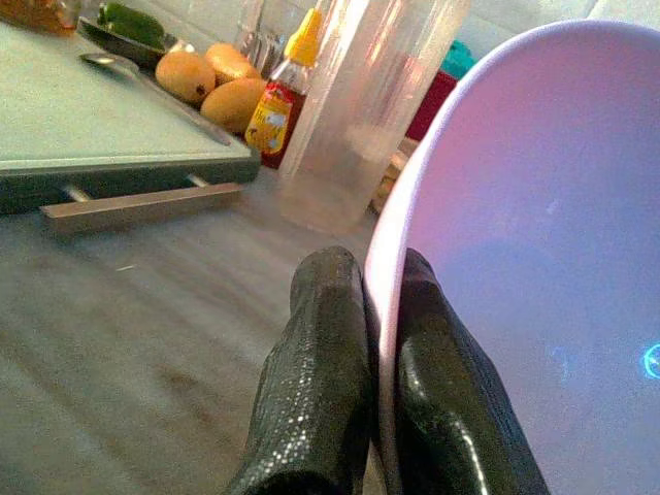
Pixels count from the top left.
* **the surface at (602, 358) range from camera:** 143 millimetres
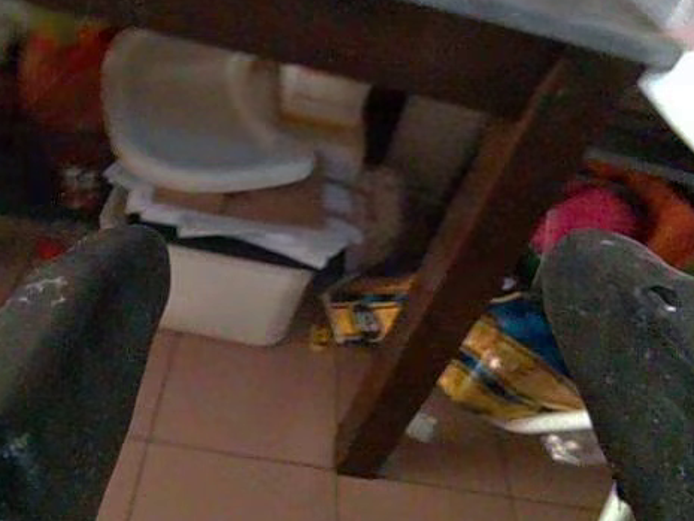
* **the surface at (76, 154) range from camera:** 975 millimetres
